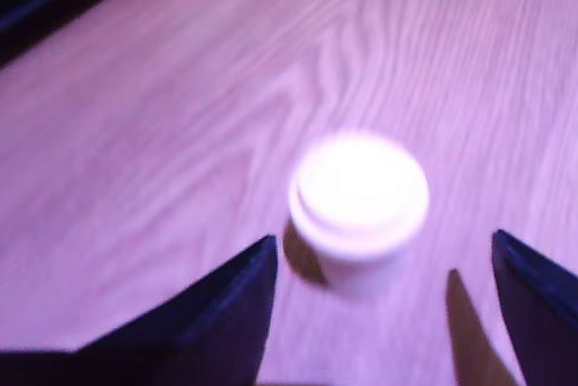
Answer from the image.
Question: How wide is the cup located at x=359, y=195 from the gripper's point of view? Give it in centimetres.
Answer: 3.4 cm

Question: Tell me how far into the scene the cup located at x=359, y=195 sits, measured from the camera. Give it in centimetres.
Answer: 13.2 cm

